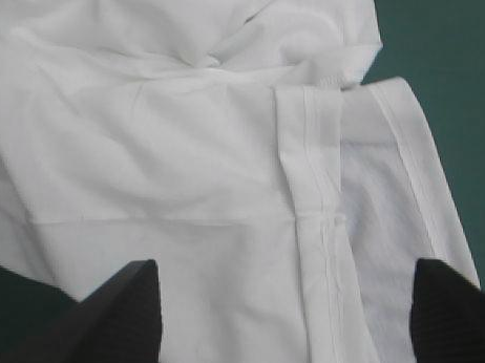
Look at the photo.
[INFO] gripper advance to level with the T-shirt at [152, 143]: 17.8 cm
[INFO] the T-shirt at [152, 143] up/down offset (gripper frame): down: 2.3 cm
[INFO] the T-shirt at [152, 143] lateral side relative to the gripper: left
